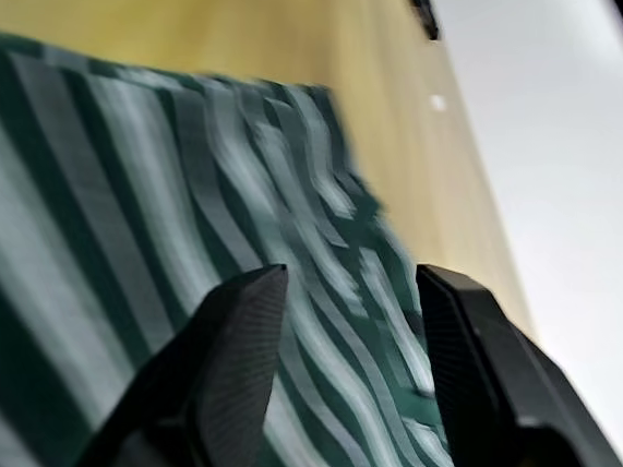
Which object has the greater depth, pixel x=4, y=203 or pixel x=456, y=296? It would be pixel x=4, y=203.
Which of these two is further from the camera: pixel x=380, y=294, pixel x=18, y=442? I think pixel x=380, y=294.
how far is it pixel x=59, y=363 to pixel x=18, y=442 About 0.019 m.
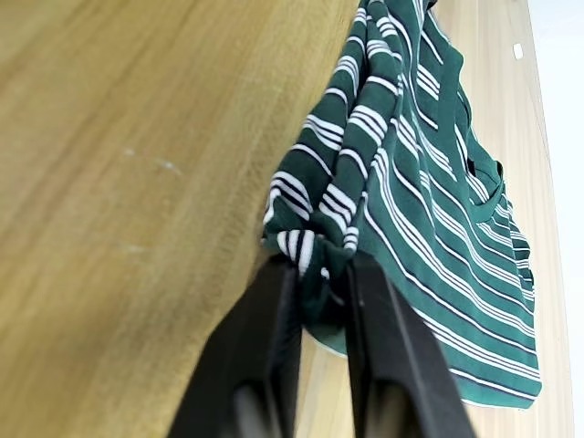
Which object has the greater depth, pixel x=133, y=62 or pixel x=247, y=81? It would be pixel x=247, y=81.
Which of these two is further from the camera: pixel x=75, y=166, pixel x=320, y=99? I think pixel x=320, y=99.
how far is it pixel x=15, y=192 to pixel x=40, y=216 About 0.007 m.
